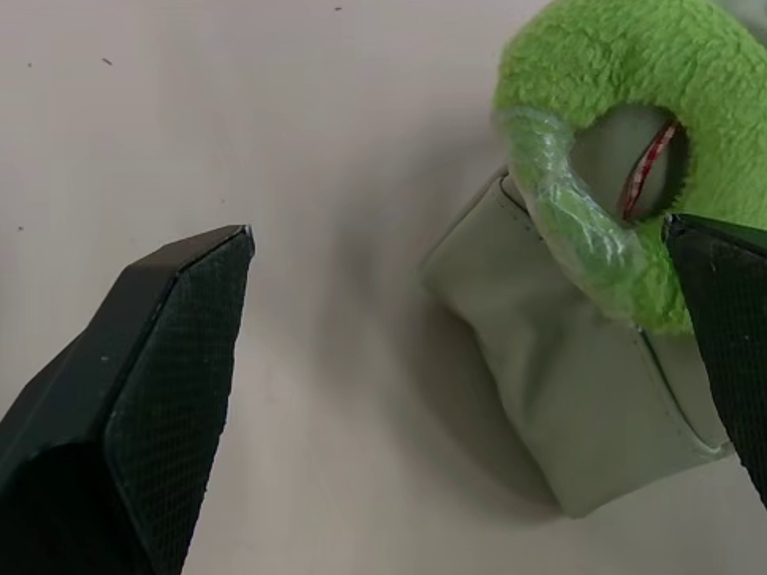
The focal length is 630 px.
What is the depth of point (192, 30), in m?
0.263
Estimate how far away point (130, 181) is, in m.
0.204
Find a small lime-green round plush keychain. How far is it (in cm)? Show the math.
Position in the image: (618, 41)
Edge pixels: (544, 238), (756, 39)
Span in the image = √((756 − 544)² + (238 − 39)²) = 291 px
True span ≈ 5.8 cm
Distance = focal length × true span / span in the image = 630 × 5.8 / 291 = 12.6 cm
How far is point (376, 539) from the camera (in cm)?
16.4
